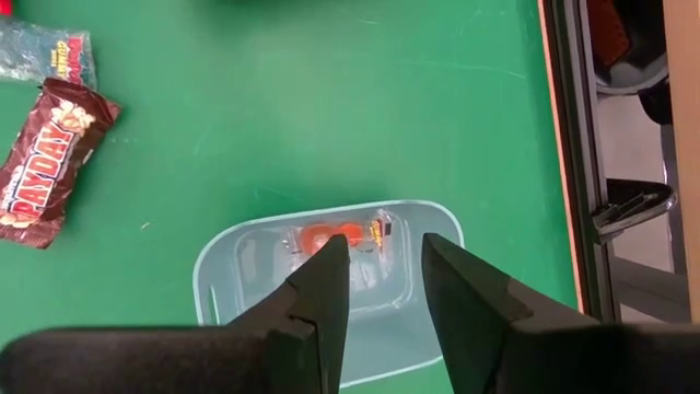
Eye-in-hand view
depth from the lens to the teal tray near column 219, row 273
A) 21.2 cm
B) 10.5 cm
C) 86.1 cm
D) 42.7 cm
A
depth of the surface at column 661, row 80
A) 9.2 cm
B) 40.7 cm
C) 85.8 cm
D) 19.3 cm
C
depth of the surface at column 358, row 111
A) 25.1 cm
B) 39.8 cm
A
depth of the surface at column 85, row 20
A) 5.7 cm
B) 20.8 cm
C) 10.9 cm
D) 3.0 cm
B
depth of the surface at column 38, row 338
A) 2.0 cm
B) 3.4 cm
B
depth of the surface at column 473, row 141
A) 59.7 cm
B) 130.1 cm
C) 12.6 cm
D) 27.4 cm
D
